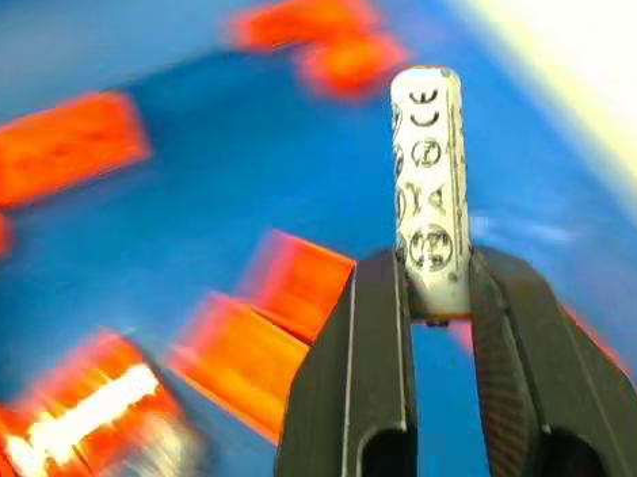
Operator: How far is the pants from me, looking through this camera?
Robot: I can't see the pants here.
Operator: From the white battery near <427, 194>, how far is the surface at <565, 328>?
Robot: 3.8 centimetres.
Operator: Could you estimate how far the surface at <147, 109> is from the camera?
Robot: 23.2 centimetres.
